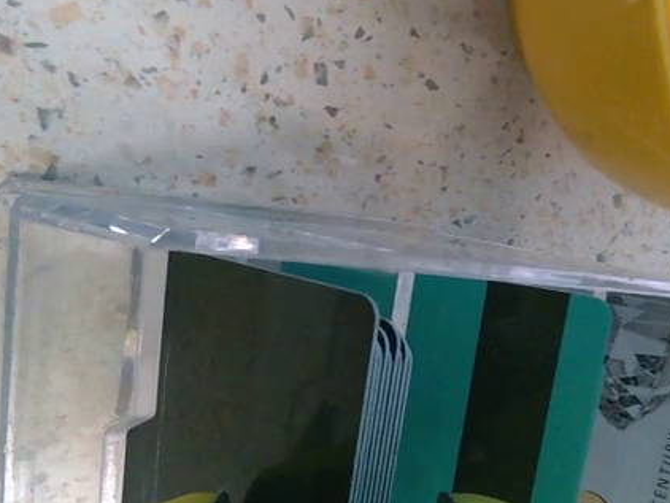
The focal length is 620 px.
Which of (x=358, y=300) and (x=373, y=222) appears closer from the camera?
(x=358, y=300)

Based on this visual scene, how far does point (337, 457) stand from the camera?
0.261 ft

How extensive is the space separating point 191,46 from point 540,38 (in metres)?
0.07

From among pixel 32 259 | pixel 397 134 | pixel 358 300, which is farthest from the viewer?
pixel 397 134

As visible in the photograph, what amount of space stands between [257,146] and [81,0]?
40mm

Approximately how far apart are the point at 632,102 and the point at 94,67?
0.300 feet

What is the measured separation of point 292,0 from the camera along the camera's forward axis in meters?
0.13

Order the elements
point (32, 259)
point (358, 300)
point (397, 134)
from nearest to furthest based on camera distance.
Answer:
point (358, 300) → point (32, 259) → point (397, 134)

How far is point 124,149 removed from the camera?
0.12m

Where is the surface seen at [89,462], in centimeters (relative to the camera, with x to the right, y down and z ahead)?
(-4.8, 4.2, 11.8)

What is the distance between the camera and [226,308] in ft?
0.32

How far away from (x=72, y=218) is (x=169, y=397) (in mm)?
37

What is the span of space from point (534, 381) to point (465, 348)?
0.049 feet

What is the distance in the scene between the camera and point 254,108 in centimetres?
12.6

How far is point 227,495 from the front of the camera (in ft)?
0.29

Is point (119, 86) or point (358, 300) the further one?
point (119, 86)

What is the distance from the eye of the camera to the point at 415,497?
0.311 ft

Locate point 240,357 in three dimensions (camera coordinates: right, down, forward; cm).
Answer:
(-1.5, 1.6, 9.5)

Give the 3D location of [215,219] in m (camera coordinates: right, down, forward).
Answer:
(-0.024, -0.006, 0.124)

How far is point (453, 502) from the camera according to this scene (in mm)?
82

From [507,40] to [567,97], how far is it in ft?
0.13

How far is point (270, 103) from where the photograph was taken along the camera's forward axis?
12.7cm

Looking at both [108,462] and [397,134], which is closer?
[108,462]
